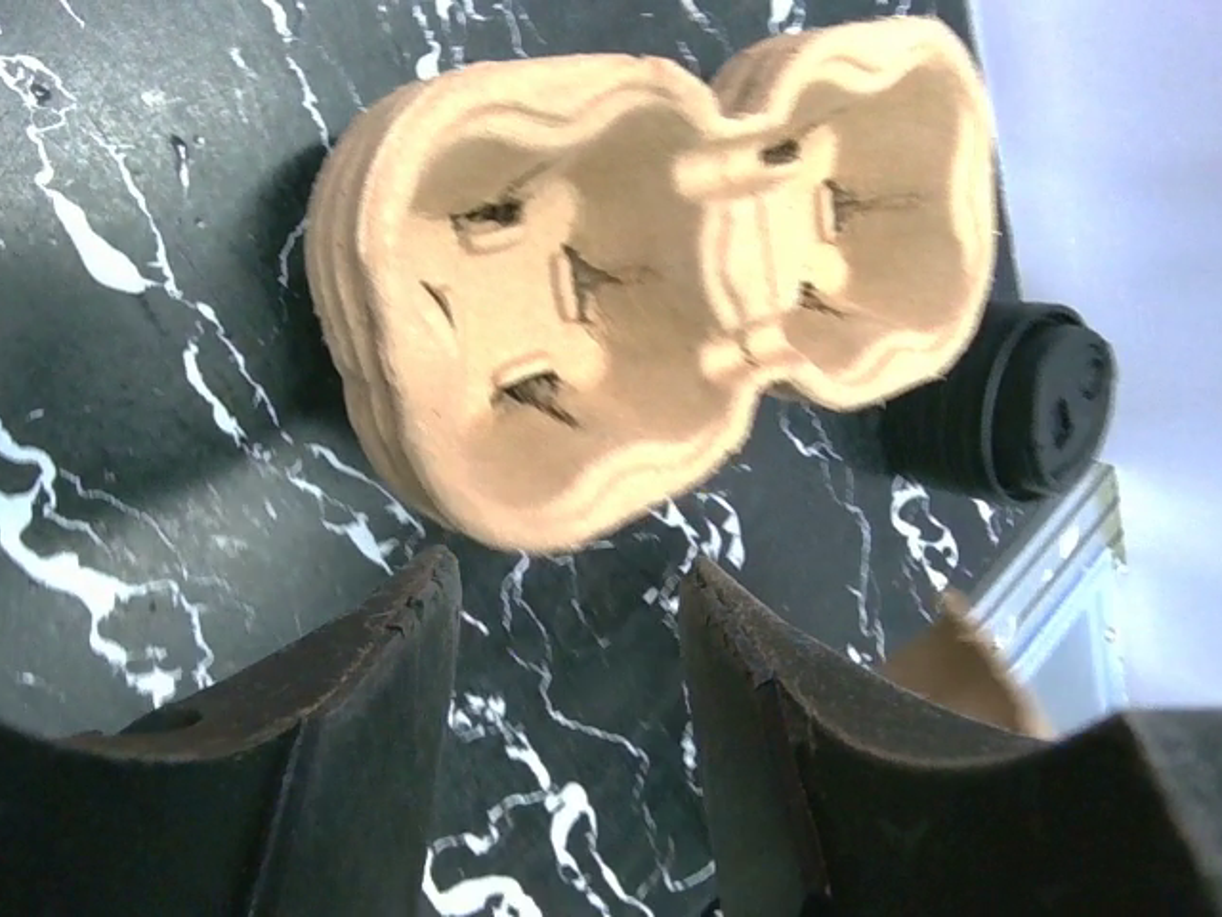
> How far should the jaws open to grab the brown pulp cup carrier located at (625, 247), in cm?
That'd be about 10.2 cm.
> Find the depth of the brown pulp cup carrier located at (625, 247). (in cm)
22.1 cm.
